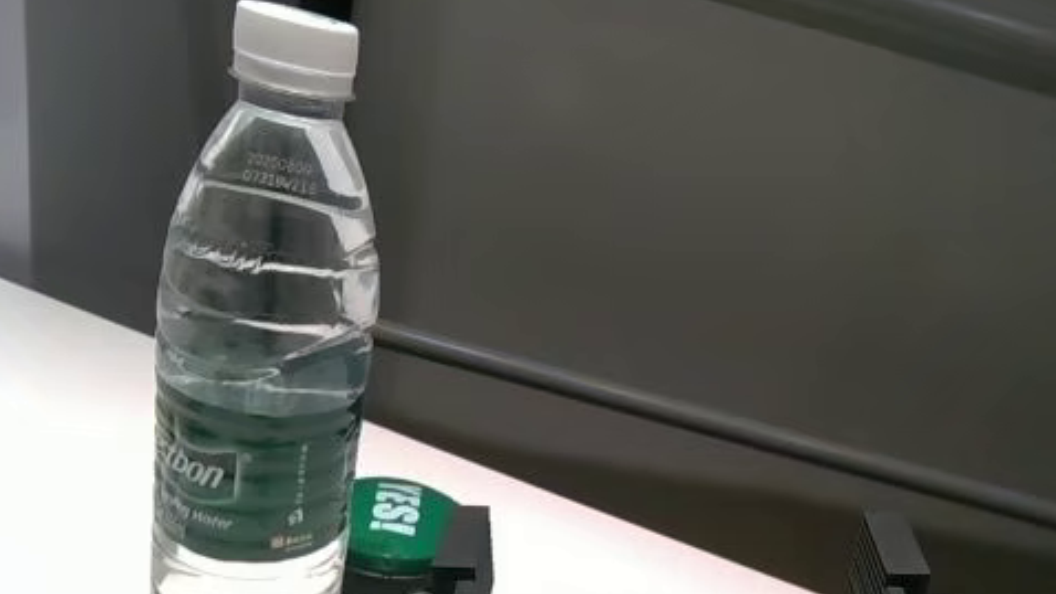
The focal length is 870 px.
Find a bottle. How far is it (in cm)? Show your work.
Pixel: (266, 305)
Endpoints: (158, 347), (366, 373)
Size in pixels = sqrt((366 - 158)^2 + (373 - 347)^2) = 210 px
Physical size ≈ 5.8 cm
Depth = focal length * physical size / size in pixels = 870 * 5.8 / 210 = 24.0 cm
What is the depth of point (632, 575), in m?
0.448
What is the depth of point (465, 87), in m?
0.858
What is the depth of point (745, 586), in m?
0.464
